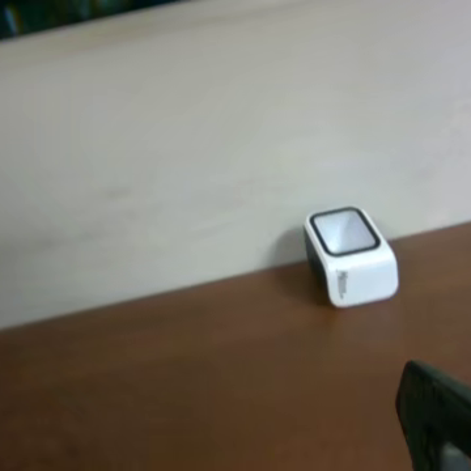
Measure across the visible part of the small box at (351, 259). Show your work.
True size ≈ 13.5 cm
Edges: (341, 208), (361, 302)
Size in the image = √((361 − 341)² + (302 − 208)²) = 96 px
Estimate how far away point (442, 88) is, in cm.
58.7
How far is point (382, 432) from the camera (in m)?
0.382
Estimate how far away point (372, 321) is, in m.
0.519
